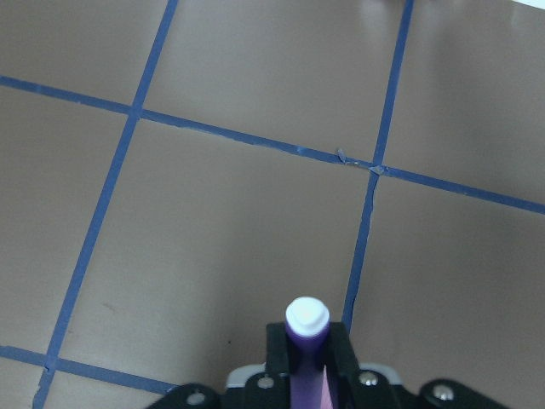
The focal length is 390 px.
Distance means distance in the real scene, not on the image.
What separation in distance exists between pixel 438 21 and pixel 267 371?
0.449m

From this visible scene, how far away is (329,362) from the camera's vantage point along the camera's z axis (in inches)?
5.45

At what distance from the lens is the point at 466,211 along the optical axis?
1.292 feet

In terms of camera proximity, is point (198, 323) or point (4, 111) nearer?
point (198, 323)

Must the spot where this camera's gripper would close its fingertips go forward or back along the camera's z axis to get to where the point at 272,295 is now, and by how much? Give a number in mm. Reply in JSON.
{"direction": "forward", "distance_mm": 203}

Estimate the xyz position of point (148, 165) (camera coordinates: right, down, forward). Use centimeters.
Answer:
(-12.2, -3.9, 38.1)

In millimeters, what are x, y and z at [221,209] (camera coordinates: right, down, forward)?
(-51, 3, 377)

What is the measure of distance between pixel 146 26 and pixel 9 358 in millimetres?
340

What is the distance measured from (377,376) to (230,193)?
0.283 metres

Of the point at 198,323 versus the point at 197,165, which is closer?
the point at 198,323

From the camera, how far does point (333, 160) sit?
395 millimetres

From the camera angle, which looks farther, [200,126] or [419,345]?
[200,126]

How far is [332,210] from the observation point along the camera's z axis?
384mm

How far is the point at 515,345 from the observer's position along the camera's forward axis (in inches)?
14.53

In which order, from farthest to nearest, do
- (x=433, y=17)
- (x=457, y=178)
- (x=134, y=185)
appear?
(x=433, y=17) > (x=457, y=178) > (x=134, y=185)

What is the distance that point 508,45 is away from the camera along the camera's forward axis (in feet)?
1.438

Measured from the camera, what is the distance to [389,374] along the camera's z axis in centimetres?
12.1

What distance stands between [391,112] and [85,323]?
0.357 meters

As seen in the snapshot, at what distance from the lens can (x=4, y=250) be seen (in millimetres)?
356

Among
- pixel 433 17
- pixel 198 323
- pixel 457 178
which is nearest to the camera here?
pixel 198 323

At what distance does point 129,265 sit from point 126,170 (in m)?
0.090

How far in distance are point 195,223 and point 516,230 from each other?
1.039 feet

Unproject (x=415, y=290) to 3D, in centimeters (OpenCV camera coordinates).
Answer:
(13.4, 7.9, 37.4)

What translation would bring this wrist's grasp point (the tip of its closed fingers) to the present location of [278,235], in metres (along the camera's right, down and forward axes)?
(-0.009, -0.029, 0.215)

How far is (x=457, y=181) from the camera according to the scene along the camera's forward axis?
400 millimetres

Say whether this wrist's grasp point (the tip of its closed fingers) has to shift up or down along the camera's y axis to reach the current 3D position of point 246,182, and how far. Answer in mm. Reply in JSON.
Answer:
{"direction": "up", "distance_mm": 80}

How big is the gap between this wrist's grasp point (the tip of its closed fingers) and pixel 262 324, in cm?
20.4
